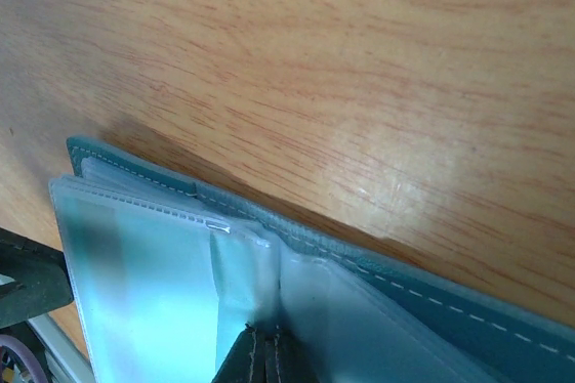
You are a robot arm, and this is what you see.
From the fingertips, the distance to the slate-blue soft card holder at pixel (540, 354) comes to 0.057 m.
